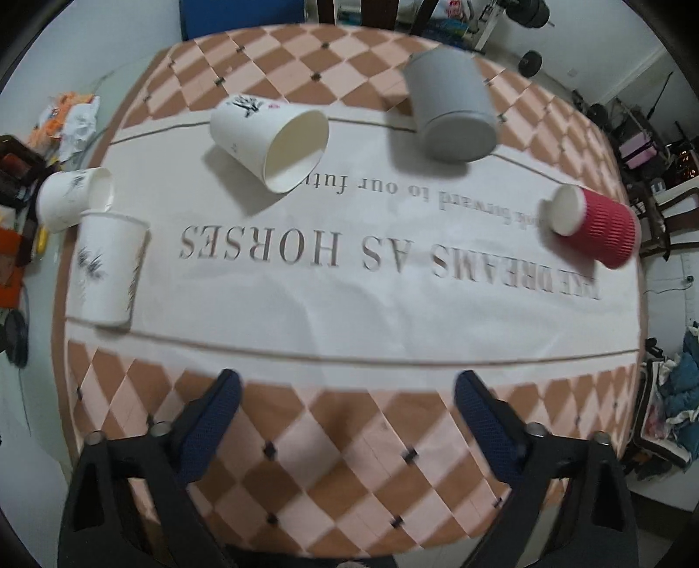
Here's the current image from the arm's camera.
Comparing the spot at pixel x=238, y=324 and the spot at pixel x=307, y=109, the smaller distance from the camera belongs to the spot at pixel x=307, y=109.
The segment joining the spot at pixel x=361, y=235 and the spot at pixel x=307, y=109 has a length of 11 cm.
In camera coordinates, the spot at pixel x=518, y=150 has a depth of 25 cm.
From the lens, the spot at pixel x=372, y=402 is about 21 cm away.
The camera is separated from the spot at pixel x=269, y=316 by 20 cm.
The camera sees the spot at pixel x=361, y=235 at a depth of 22 cm.
